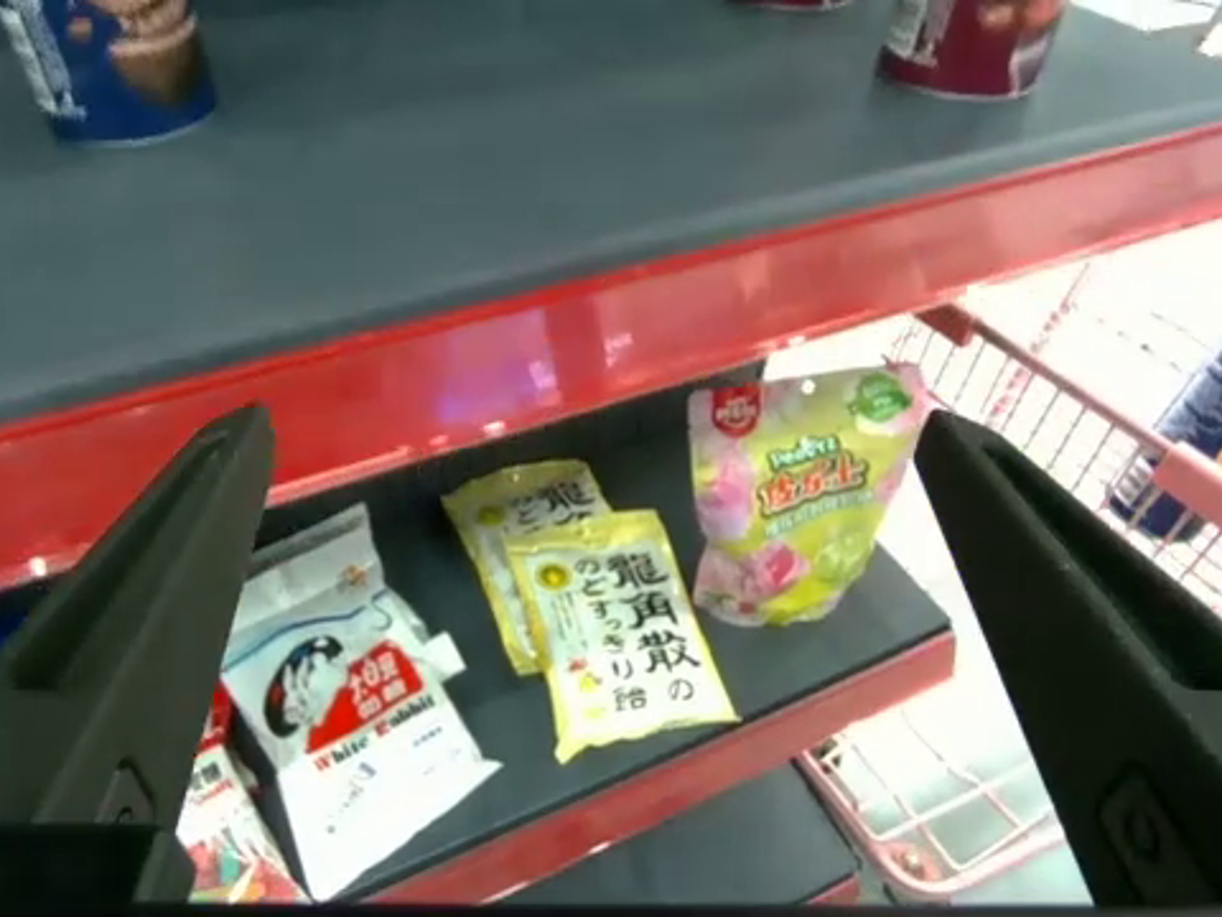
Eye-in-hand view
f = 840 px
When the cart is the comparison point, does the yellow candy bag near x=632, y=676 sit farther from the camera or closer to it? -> closer
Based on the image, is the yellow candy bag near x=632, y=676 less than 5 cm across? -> no
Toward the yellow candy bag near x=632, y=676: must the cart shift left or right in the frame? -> left
